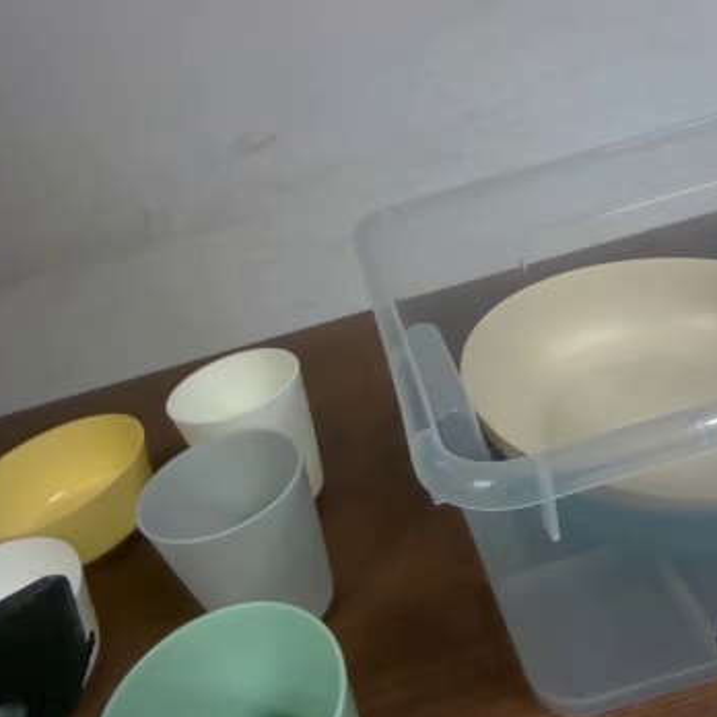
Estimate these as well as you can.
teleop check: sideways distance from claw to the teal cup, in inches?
2.3 inches left
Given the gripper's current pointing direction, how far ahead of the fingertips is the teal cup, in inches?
3.6 inches
